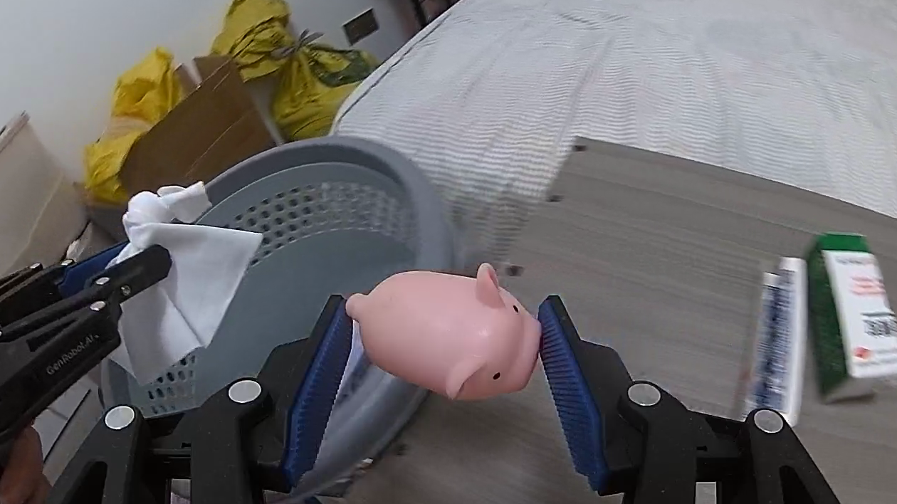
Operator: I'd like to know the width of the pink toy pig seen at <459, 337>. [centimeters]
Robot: The pink toy pig seen at <459, 337>: about 4.5 centimeters.
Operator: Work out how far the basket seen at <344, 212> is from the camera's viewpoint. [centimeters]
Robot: Roughly 36.0 centimeters.
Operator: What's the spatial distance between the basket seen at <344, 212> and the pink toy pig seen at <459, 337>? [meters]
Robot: ~0.275 meters
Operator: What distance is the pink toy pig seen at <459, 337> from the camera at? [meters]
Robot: Looks like 0.100 meters.
